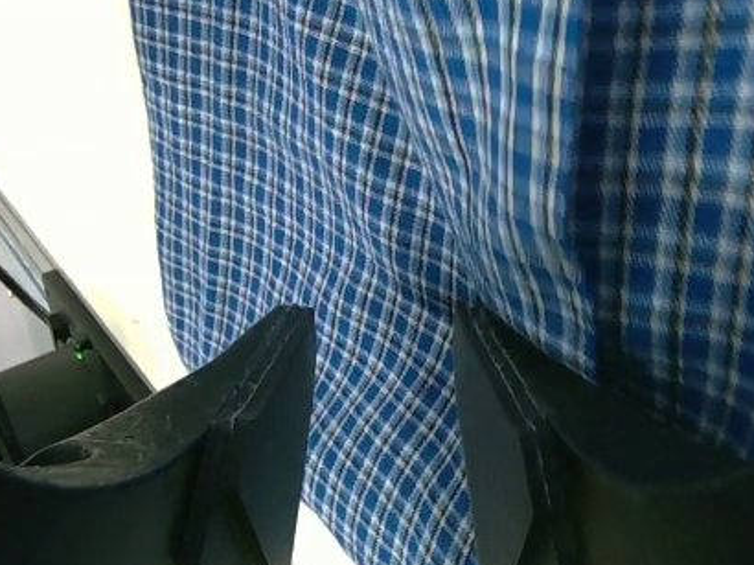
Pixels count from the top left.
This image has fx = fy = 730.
Distance from the claw tips to the checked cloth near x=409, y=59 is estimated at 54 millimetres.
